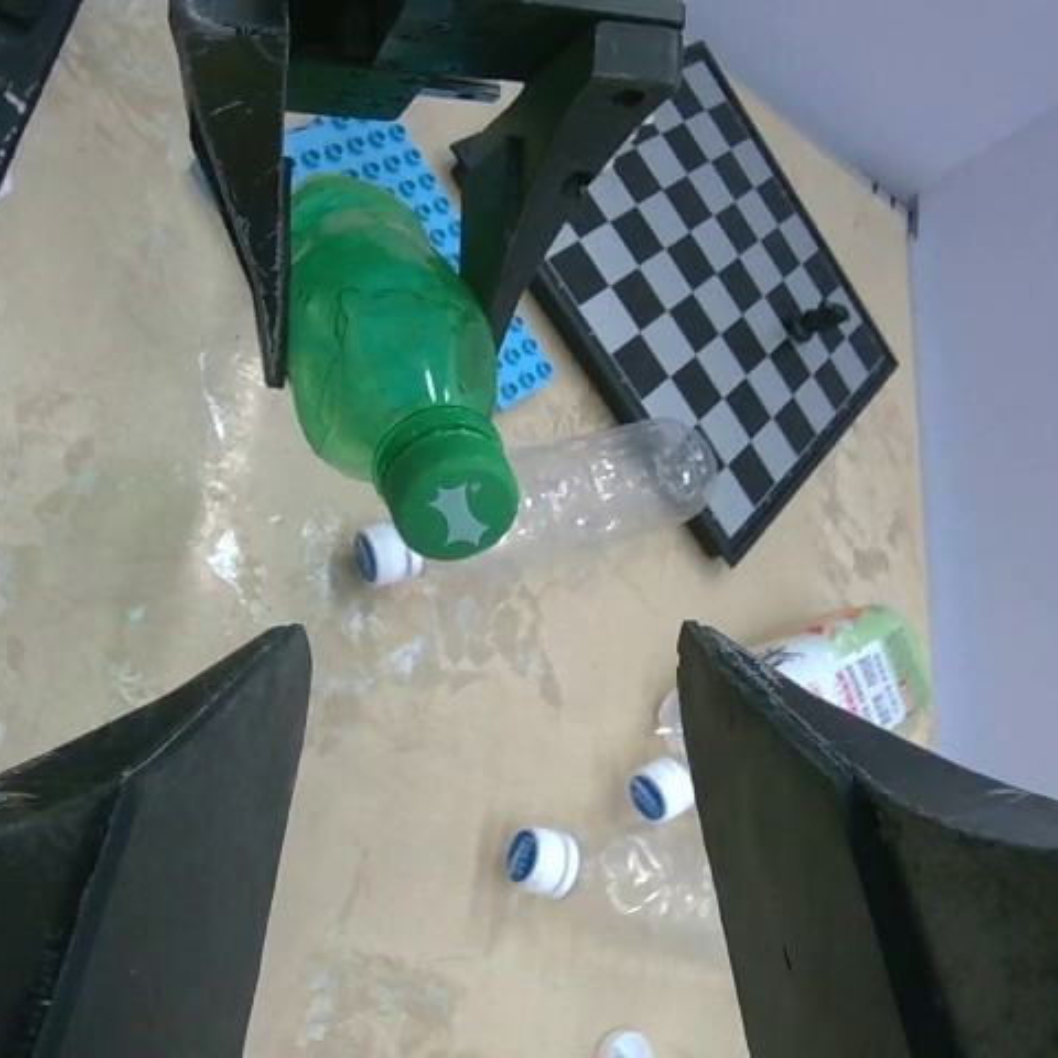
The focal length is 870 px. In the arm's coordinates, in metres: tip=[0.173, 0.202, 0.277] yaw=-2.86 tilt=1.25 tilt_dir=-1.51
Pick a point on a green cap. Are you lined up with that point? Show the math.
Green cap: at (446, 483)
Going straight down, the gripper lands at: (145, 748)
Error right in the picture ≈ 0.008 m
Error up in the picture ≈ 0.041 m
Picture right, in the arm's axes = (cos(yaw), sin(yaw)) = (cos(-2.86), sin(-2.86)) = (-0.961, -0.278)
Picture up, in the arm's axes = (-sin(yaw), cos(yaw)) = (0.278, -0.961)
Move = error right * picture right + error up * picture up = 0.008 * (-0.961, -0.278) + 0.041 * (0.278, -0.961) = (0.004, -0.042) m
Goal = tip + move = (0.173, 0.202) + (0.004, -0.042) = (0.177, 0.160) m
Length of the move = sqrt(0.004^2 + (-0.042)^2) = 0.042 m
Lined up (within 0.02 m)? 0.042 >= 0.02, so no
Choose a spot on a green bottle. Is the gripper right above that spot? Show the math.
Green bottle: at (391, 358)
Going straight down, the gripper lands at: (145, 748)
Error right in the picture ≈ 0.002 m
Error up in the picture ≈ 0.079 m
Picture right, in the arm's axes = (cos(yaw), sin(yaw)) = (cos(-2.86), sin(-2.86)) = (-0.961, -0.278)
Picture up, in the arm's axes = (-sin(yaw), cos(yaw)) = (0.278, -0.961)
Move = error right * picture right + error up * picture up = 0.002 * (-0.961, -0.278) + 0.079 * (0.278, -0.961) = (0.020, -0.076) m
Goal = tip + move = (0.173, 0.202) + (0.020, -0.076) = (0.193, 0.126) m
Length of the move = sqrt(0.020^2 + (-0.076)^2) = 0.079 m
Lined up (within 0.02 m)? 0.079 >= 0.02, so no
